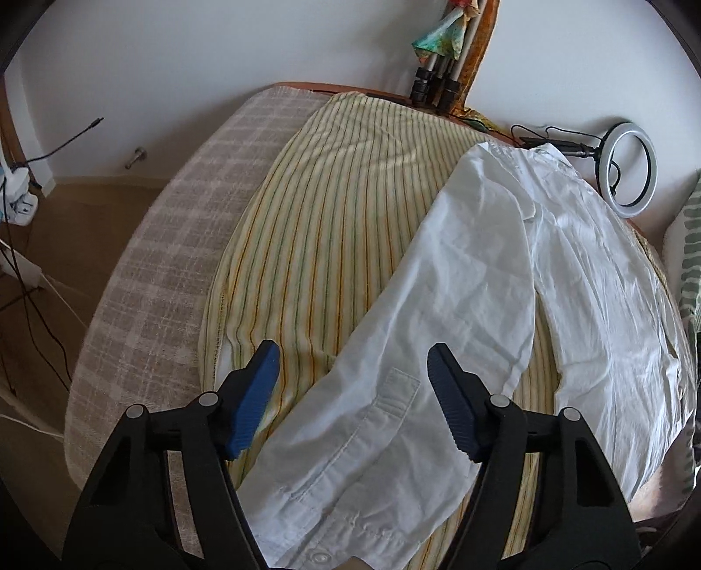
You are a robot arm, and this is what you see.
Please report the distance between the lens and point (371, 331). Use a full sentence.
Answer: Relative to the camera, point (371, 331) sits at a depth of 15.0 centimetres.
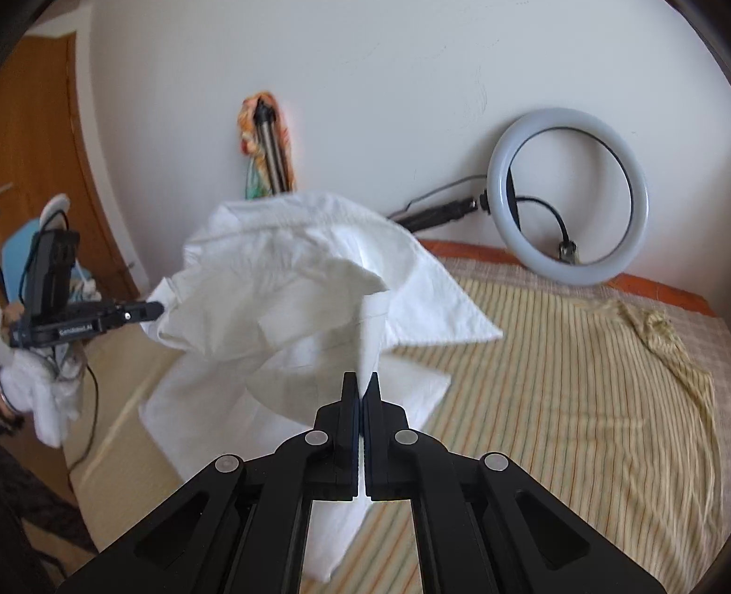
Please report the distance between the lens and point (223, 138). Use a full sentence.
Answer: Relative to the camera, point (223, 138) sits at a depth of 57.0 centimetres.
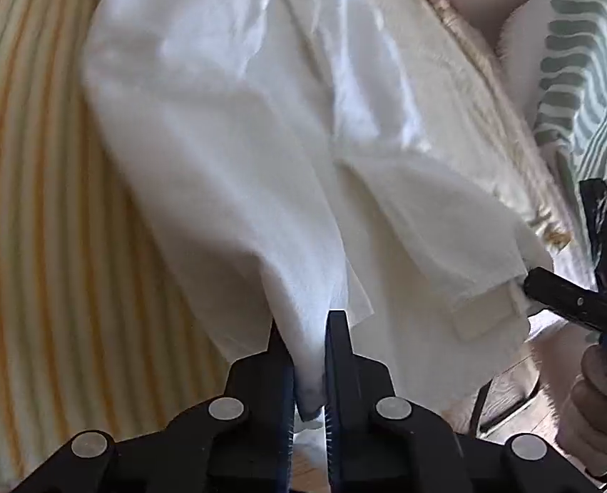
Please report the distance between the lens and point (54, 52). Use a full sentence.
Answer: Relative to the camera, point (54, 52) sits at a depth of 15.8 centimetres.
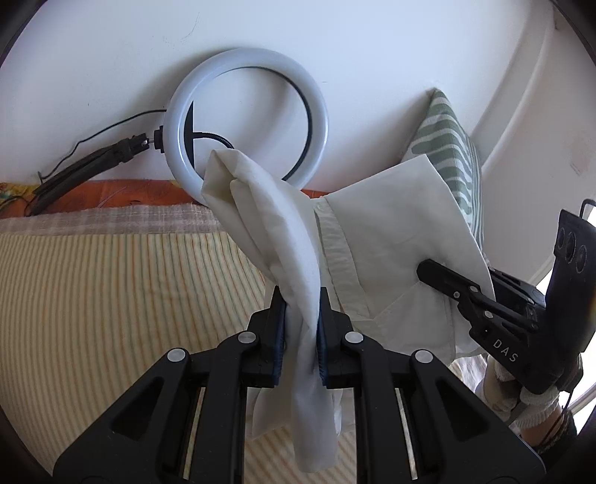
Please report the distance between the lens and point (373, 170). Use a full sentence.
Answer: Relative to the camera, point (373, 170) sits at a depth of 58.6 centimetres.
